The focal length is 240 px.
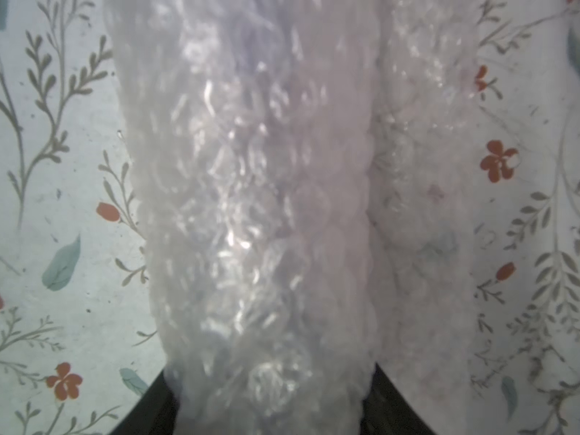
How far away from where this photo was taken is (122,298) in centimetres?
11.3

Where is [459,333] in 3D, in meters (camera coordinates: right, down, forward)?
(0.082, 0.053, 0.125)

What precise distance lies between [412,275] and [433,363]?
0.04m

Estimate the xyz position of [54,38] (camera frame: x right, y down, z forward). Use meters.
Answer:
(-0.099, -0.070, 0.094)

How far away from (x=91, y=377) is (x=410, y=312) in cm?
16.3

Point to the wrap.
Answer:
(255, 195)

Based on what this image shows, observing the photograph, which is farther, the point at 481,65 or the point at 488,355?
the point at 488,355

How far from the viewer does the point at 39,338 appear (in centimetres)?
11.4

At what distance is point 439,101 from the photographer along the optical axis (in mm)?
108

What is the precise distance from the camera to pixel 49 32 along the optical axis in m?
0.09

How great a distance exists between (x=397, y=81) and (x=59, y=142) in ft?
0.49

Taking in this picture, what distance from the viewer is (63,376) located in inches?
4.63

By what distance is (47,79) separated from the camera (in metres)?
0.10

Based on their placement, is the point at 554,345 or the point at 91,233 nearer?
the point at 91,233

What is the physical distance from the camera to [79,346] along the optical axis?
0.379 feet

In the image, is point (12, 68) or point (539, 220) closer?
point (12, 68)

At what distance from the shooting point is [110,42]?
95 millimetres

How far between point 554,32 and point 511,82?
0.02 metres
